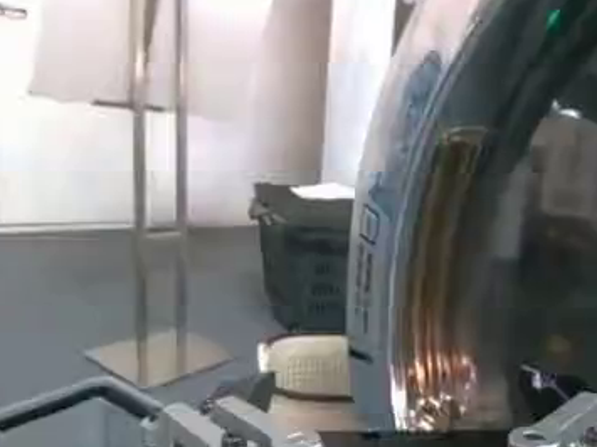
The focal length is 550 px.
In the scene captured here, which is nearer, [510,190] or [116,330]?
[510,190]

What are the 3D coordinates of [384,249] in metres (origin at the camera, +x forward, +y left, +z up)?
(0.314, -0.050, -0.015)

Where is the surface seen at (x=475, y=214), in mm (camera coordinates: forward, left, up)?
(314, -105, 5)

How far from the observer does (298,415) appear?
86.3 centimetres

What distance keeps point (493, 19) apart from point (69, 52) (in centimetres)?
125.1

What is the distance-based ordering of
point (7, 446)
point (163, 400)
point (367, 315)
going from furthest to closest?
point (163, 400)
point (7, 446)
point (367, 315)

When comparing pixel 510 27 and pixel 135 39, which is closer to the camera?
pixel 510 27

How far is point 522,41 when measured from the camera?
0.252 meters

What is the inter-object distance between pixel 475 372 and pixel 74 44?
1.248 metres

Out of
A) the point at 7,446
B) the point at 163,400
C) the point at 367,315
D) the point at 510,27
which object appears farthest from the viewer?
the point at 163,400

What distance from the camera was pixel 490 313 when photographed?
1.089ft

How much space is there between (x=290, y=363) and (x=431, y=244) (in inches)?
34.38

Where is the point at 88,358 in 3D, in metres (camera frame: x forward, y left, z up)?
(1.511, 0.546, -0.358)

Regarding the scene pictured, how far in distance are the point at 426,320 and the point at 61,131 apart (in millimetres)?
3008

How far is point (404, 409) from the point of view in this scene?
323 mm

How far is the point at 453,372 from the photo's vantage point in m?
0.336

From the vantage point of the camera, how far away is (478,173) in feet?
0.989

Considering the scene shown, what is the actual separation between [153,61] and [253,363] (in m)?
0.809

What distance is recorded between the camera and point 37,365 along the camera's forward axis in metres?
1.462

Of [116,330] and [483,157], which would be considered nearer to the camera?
[483,157]

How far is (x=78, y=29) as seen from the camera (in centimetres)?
130.7

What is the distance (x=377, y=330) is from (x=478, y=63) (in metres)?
0.161

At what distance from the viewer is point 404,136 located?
0.296m
